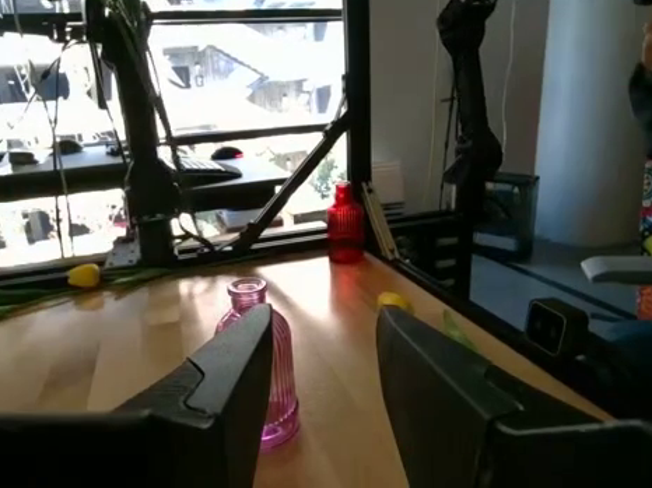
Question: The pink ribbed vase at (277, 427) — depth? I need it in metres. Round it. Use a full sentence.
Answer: The pink ribbed vase at (277, 427) sits 0.36 metres from the camera.

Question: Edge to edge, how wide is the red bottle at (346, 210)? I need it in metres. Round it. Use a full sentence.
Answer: Edge to edge, the red bottle at (346, 210) spans 0.06 metres.

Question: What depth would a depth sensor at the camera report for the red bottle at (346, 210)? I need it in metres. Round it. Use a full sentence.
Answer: The red bottle at (346, 210) is at a depth of 0.76 metres.

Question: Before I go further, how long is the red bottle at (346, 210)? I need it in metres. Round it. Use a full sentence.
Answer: In real life, the red bottle at (346, 210) is about 0.13 metres long.

